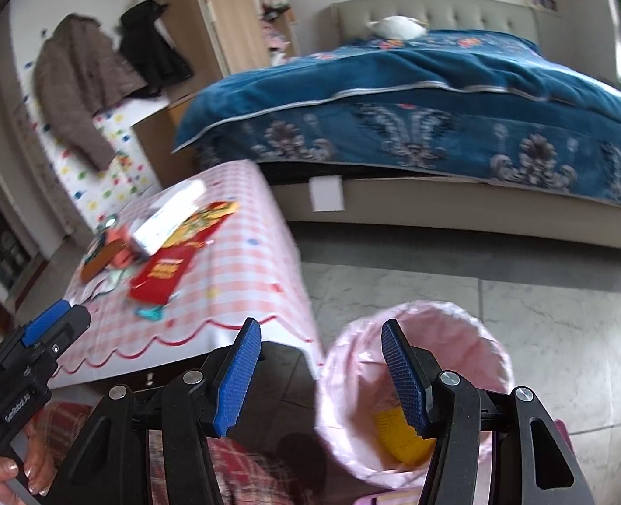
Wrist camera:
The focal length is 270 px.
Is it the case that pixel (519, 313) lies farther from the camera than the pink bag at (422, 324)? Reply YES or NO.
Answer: YES
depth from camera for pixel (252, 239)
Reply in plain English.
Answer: It's 14.5 in away.
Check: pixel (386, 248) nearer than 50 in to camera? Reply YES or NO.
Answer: YES
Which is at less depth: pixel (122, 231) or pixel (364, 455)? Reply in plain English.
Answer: Pretty sure it's pixel (364, 455).
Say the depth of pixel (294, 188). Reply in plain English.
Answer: About 28.8 in from the camera.
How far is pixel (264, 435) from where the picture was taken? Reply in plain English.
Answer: Roughly 20.2 in from the viewpoint.
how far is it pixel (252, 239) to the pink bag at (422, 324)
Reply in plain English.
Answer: roughly 11.1 in
